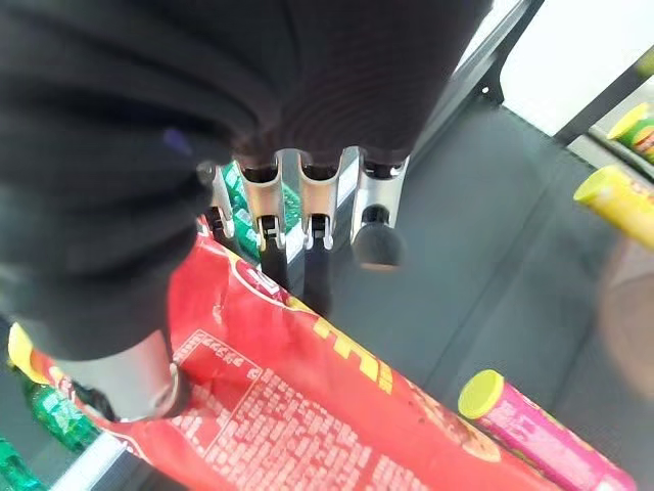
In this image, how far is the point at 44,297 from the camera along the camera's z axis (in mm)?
53

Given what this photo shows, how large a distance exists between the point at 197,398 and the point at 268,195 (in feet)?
0.27

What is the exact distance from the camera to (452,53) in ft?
0.20

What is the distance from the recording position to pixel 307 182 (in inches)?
5.30

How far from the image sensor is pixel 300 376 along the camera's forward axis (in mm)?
109

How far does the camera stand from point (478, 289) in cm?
56.1

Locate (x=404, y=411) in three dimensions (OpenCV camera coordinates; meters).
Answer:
(0.031, 0.050, 0.107)

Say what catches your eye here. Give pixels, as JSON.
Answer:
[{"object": "red can", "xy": [307, 409]}]

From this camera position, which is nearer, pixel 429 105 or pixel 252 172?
pixel 429 105

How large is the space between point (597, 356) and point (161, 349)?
697 millimetres

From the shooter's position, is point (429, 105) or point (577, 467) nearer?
point (429, 105)

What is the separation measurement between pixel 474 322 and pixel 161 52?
60.2 centimetres

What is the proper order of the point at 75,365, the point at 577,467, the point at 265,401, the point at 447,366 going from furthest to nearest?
1. the point at 447,366
2. the point at 577,467
3. the point at 265,401
4. the point at 75,365

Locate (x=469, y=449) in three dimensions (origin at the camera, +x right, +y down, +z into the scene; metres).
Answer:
(0.052, 0.062, 0.106)

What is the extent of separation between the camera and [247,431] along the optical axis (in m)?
0.10

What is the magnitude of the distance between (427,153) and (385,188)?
0.55 m

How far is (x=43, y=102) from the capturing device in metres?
0.04

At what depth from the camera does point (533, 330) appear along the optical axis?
21.40 inches
